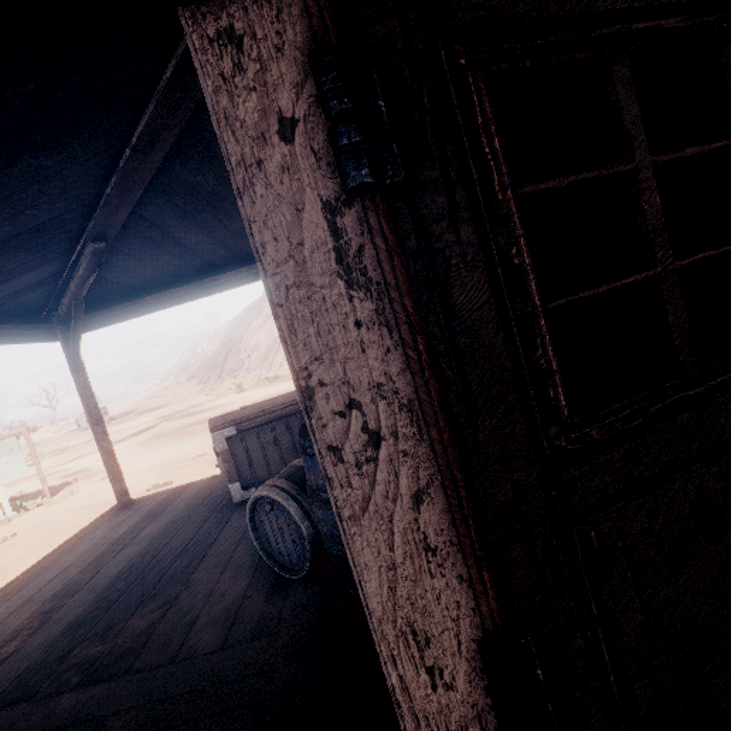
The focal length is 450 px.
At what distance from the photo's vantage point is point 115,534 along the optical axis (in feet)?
16.3

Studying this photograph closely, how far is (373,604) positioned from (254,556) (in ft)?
8.63

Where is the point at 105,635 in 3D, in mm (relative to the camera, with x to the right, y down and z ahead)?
(-1675, 1735, 2894)

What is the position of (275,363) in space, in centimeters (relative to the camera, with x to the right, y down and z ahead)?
(-828, -21, 4145)

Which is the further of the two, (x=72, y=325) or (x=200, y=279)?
(x=200, y=279)

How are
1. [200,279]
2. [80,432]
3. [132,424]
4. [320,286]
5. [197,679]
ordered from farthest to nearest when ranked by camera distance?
[80,432] → [132,424] → [200,279] → [197,679] → [320,286]

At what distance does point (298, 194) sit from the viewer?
3.27ft

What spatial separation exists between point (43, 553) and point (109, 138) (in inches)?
342

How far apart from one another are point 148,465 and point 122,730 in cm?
1403

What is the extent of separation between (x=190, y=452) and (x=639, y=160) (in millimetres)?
15202

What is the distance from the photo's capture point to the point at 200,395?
48344 mm

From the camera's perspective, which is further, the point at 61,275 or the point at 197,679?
the point at 61,275

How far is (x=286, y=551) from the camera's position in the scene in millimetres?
2912

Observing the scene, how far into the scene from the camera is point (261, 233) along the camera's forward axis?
1004mm

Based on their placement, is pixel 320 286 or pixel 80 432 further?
pixel 80 432

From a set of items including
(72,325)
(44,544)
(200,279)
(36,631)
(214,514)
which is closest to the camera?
(36,631)

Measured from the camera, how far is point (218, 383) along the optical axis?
5432 cm

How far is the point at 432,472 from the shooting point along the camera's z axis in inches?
41.6

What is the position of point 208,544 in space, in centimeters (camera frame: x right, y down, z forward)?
(-135, 155, 390)

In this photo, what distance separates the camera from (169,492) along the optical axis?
6167 millimetres

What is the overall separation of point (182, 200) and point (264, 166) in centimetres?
355

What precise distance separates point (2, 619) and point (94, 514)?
749 centimetres

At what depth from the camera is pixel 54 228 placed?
3.77m
